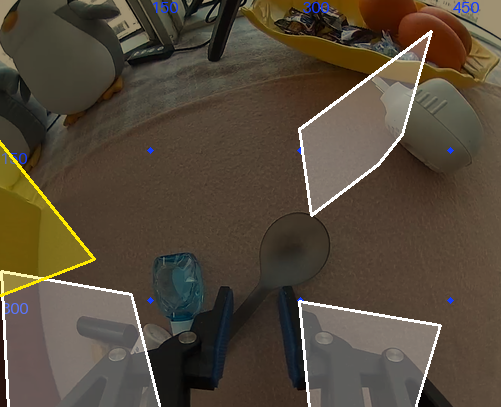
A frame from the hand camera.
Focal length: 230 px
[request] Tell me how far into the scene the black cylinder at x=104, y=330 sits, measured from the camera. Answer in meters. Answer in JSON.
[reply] {"answer_m": 0.115}
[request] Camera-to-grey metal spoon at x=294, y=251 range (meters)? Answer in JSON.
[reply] {"answer_m": 0.125}
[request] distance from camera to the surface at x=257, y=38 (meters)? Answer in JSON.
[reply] {"answer_m": 0.220}
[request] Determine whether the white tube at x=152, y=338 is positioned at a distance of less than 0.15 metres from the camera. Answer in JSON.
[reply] {"answer": true}
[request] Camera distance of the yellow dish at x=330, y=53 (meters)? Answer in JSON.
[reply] {"answer_m": 0.135}
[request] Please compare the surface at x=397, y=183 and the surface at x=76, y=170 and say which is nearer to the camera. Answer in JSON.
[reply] {"answer": "surface at x=397, y=183"}
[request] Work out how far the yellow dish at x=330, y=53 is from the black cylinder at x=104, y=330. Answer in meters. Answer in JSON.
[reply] {"answer_m": 0.243}
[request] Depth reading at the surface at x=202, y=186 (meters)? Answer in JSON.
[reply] {"answer_m": 0.155}
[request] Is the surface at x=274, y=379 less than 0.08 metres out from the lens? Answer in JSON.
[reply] {"answer": false}
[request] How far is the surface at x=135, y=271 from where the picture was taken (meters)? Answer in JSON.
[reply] {"answer_m": 0.142}
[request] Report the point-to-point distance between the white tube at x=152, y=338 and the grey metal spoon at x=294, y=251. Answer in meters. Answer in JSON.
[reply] {"answer_m": 0.095}
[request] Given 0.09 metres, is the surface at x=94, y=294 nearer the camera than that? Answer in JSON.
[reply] {"answer": false}
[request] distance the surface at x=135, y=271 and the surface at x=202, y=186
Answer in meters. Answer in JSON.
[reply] {"answer_m": 0.075}
